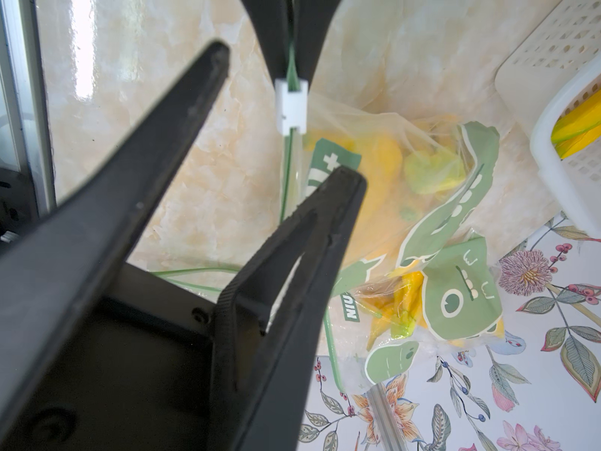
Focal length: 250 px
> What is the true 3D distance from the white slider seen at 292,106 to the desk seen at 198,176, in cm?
21.7 cm.
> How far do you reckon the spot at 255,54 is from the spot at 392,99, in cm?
14.4 cm.
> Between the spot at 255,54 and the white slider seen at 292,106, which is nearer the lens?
The white slider seen at 292,106.
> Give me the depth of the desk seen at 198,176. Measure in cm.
27.6 cm.
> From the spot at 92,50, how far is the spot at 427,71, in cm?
29.6 cm.
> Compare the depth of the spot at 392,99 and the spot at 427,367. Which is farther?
The spot at 427,367.
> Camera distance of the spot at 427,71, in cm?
25.9 cm.
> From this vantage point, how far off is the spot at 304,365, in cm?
5.6 cm.
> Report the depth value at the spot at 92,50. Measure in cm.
19.4 cm.
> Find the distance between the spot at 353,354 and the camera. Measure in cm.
42.8 cm.
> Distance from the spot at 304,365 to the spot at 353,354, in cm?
42.0 cm.
